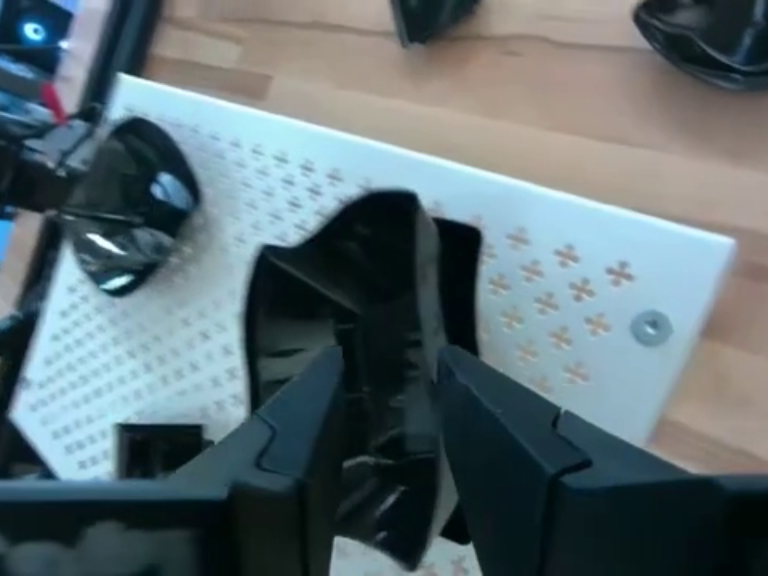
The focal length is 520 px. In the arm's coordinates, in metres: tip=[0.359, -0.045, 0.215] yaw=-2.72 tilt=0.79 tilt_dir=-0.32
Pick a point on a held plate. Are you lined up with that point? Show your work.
Held plate: pixel (388, 320)
Going straight down, the gripper lands at: (612, 364)
Error right in the image ≈ -0.024 m
Error up in the image ≈ 0.014 m
Image right, in the arm's axes = (cos(yaw), sin(yaw)) = (cos(-2.72), sin(-2.72)) = (-0.912, -0.409)
Image up, in the arm's axes = (-sin(yaw), cos(yaw)) = (0.409, -0.912)
Move = error right · image right + error up · image up = -0.024 · (-0.912, -0.409) + 0.014 · (0.409, -0.912) = (0.028, -0.003) m
Target = tip + move = (0.359, -0.045) + (0.028, -0.003) = (0.387, -0.048) m
Length of the move = √(0.028² + (-0.003)²) = 0.028 m
Lined up (within 0.02 m)? 0.028 ≥ 0.02, so no
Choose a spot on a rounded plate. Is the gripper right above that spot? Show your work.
Rounded plate: pixel (135, 208)
Going straight down, the gripper lands at: (612, 364)
Error right in the image ≈ -0.168 m
Error up in the image ≈ 0.072 m
Image right, in the arm's axes = (cos(yaw), sin(yaw)) = (cos(-2.72), sin(-2.72)) = (-0.912, -0.409)
Image up, in the arm's axes = (-sin(yaw), cos(yaw)) = (0.409, -0.912)
Move = error right · image right + error up · image up = -0.168 · (-0.912, -0.409) + 0.072 · (0.409, -0.912) = (0.183, 0.003) m
Target = tip + move = (0.359, -0.045) + (0.183, 0.003) = (0.542, -0.042) m
Length of the move = √(0.183² + 0.003²) = 0.183 m
Lined up (within 0.02 m)? 0.183 ≥ 0.02, so no
